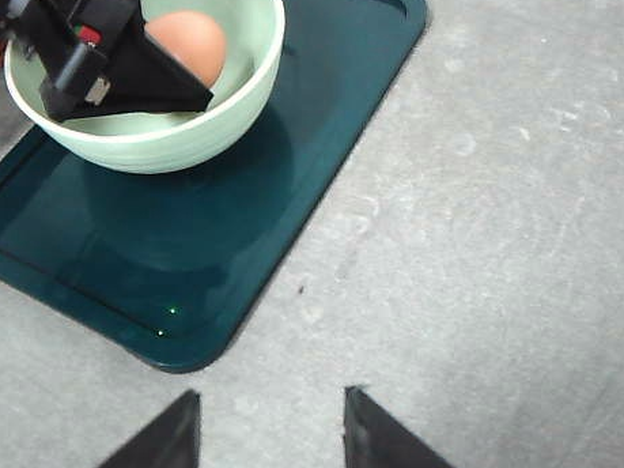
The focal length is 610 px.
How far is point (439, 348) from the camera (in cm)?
26.8
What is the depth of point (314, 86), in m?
0.342
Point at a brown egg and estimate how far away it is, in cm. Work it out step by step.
Pixel: (191, 34)
Endpoints: (166, 13), (222, 65)
Apparent size = sqrt((222 - 166)**2 + (65 - 13)**2) = 76 px
Physical size ~ 3.6 cm
Depth = focal length * physical size / apparent size = 610 * 3.6 / 76 = 28.9 cm
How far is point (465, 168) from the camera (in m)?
0.312
